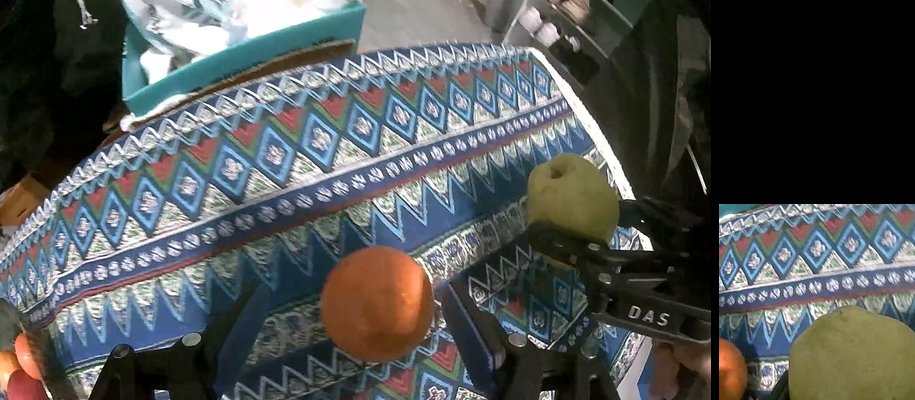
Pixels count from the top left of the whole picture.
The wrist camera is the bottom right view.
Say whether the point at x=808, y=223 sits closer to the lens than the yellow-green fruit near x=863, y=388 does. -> no
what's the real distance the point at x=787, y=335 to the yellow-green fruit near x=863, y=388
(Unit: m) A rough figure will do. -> approx. 0.13 metres
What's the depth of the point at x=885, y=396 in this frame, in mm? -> approx. 79 millimetres
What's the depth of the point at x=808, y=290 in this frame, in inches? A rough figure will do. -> approx. 8 inches
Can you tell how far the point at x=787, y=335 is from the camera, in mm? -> approx. 202 millimetres
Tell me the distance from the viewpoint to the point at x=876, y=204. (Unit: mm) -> approx. 210 millimetres
